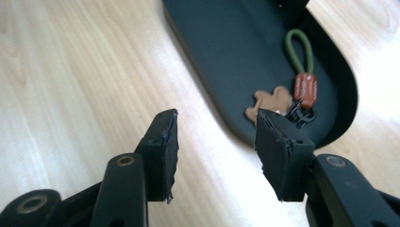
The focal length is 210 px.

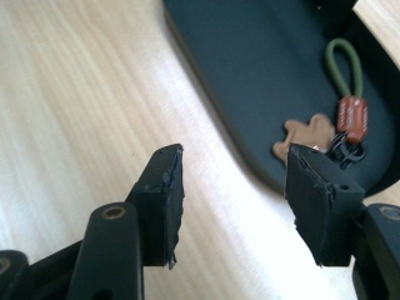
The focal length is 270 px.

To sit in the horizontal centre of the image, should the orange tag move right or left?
Left

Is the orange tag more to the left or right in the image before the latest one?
Right

